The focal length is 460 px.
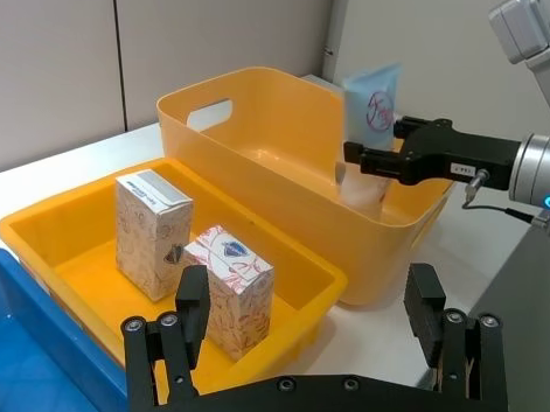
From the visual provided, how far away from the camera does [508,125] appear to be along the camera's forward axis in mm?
652

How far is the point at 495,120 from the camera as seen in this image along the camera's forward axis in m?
0.660

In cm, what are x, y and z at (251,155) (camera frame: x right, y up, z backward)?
(-2.9, 6.3, -59.1)

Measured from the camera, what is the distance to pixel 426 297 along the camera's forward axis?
0.515 ft

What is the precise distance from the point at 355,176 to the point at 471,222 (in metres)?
0.212

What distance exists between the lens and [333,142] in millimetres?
548

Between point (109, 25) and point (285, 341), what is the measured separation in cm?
40.9

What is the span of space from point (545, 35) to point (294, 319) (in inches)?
10.12

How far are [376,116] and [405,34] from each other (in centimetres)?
36.6

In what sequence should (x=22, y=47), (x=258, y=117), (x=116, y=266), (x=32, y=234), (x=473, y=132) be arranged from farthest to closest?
(x=473, y=132), (x=258, y=117), (x=22, y=47), (x=116, y=266), (x=32, y=234)

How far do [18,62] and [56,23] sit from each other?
5.5 cm

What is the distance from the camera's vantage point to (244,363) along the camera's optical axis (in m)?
0.292

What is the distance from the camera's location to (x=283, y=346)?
309mm

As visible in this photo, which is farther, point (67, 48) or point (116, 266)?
point (67, 48)

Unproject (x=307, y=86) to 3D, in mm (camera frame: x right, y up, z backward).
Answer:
(38, 137, -536)

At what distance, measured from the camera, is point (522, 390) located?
80.5cm

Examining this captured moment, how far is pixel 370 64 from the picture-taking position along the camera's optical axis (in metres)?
0.760

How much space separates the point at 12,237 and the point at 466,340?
0.325 m

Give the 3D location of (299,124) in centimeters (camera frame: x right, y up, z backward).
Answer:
(3.0, 9.9, -56.2)

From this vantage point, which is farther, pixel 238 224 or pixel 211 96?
pixel 211 96

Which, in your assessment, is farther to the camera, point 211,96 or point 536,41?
point 211,96

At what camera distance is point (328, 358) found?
1.271ft

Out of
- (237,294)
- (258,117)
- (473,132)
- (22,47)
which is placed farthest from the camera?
(473,132)
